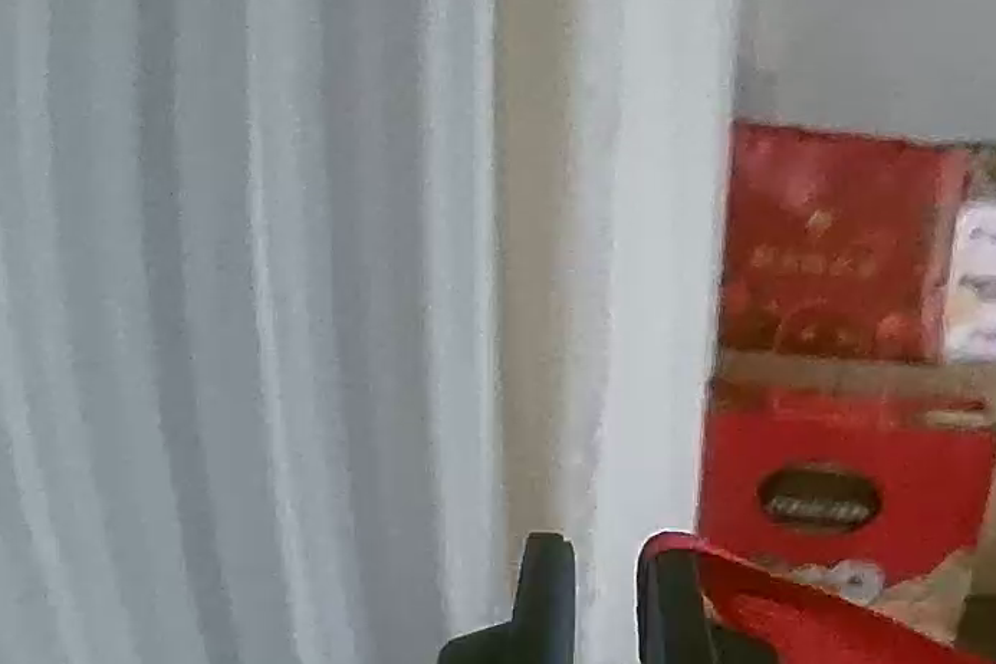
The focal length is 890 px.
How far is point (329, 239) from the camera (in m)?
0.38
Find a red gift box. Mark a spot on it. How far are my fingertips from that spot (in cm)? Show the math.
Where the fingertips would meet: pixel (597, 578), depth ≈ 13.1 cm
Red gift box: pixel (837, 237), depth ≈ 79.3 cm
Forward = object depth - fingertip depth = 79.3 - 13.1 = 66.2 cm
Right of the fingertips ≈ 22.0 cm
Down from the fingertips ≈ -13.6 cm
Straight-line distance = √(forward² + right² + down²) = √(66.2² + 22.0² + (-13.6)²) = 71.1 cm
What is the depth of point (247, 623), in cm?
38.9
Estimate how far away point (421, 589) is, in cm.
47.4
